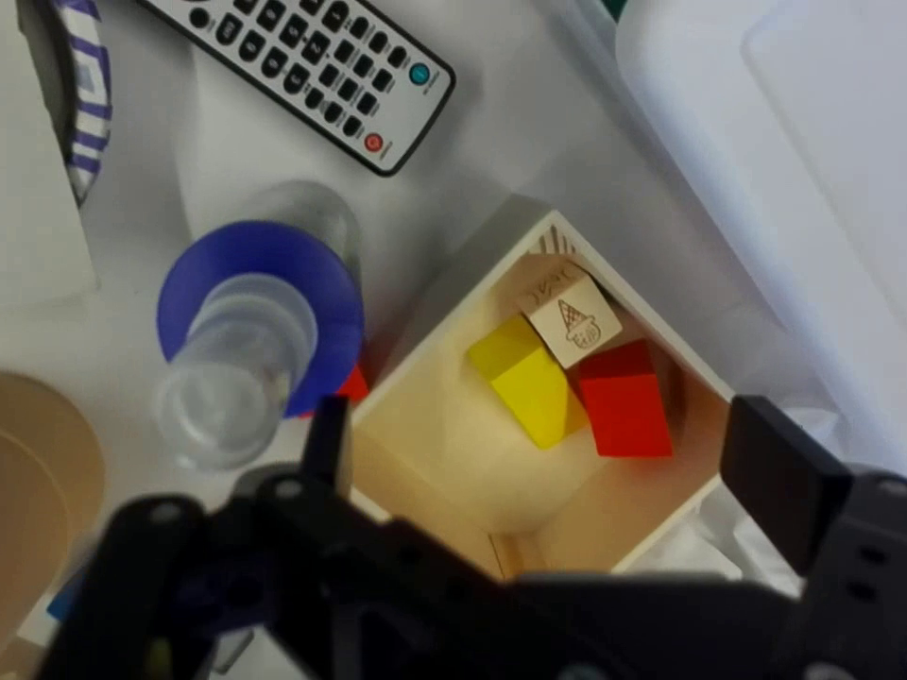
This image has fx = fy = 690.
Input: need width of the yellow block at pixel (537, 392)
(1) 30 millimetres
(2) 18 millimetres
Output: (1)
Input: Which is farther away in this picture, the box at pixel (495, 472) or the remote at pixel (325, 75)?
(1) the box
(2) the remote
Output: (1)
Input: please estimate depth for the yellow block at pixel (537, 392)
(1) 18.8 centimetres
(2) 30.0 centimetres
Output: (2)
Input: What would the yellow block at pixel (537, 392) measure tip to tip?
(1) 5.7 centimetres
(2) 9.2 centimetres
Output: (1)
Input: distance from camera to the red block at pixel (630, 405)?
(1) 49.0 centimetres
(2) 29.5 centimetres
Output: (2)
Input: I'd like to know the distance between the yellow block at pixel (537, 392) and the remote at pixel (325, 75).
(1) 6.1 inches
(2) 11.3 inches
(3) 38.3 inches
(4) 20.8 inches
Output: (1)
